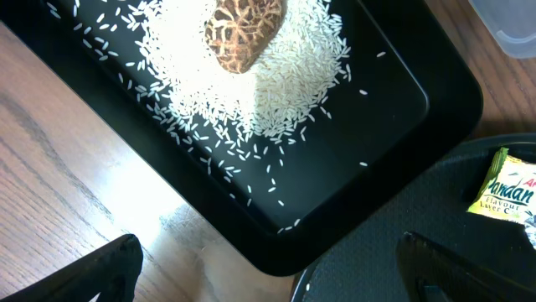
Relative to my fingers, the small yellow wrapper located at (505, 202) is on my right.
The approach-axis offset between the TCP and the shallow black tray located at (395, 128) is 0.128 meters.
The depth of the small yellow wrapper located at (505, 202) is 0.217 meters.
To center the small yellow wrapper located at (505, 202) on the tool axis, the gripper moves 0.191 meters right and 0.060 meters down.
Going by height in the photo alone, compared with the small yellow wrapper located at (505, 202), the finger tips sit lower.
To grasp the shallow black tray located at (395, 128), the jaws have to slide right.
